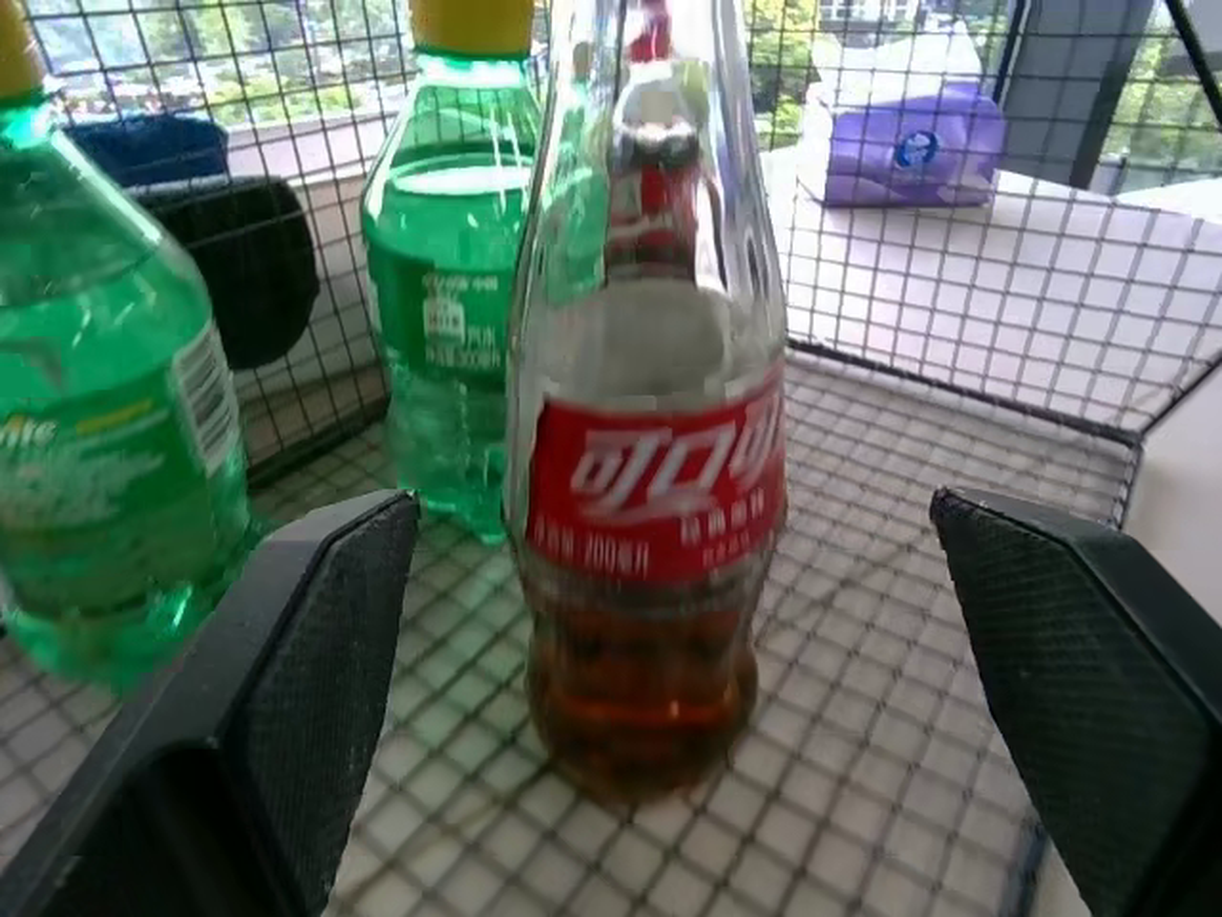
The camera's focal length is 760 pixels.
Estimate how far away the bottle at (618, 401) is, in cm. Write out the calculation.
True span ≈ 4.5 cm
Opposite edges: (510, 401), (781, 401)
Span in the image = 781 - 510 = 271 px
Depth = focal length · true span / span in the image = 760 · 4.5 / 271 = 12.6 cm
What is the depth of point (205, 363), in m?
0.157
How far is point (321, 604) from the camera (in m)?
0.070
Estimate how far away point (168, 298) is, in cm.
14.8
